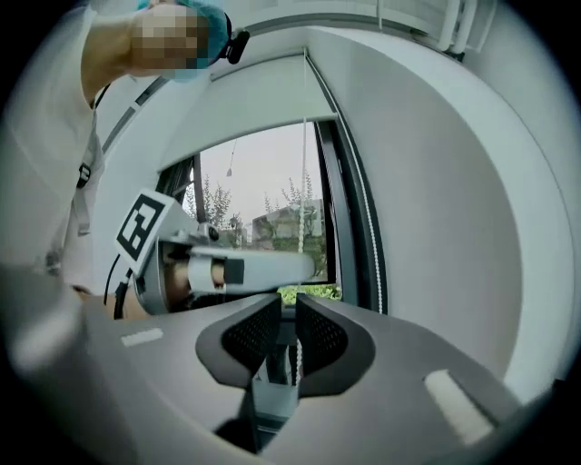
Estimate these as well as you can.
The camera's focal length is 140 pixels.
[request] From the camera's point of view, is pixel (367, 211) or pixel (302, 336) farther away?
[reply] pixel (367, 211)
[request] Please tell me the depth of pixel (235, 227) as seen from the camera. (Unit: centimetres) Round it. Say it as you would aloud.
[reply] sixty-four centimetres
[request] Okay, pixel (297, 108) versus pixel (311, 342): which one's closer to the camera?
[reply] pixel (311, 342)
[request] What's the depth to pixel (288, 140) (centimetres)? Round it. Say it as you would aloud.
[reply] fifty-four centimetres
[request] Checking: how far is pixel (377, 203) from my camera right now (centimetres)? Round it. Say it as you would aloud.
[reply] twenty-five centimetres
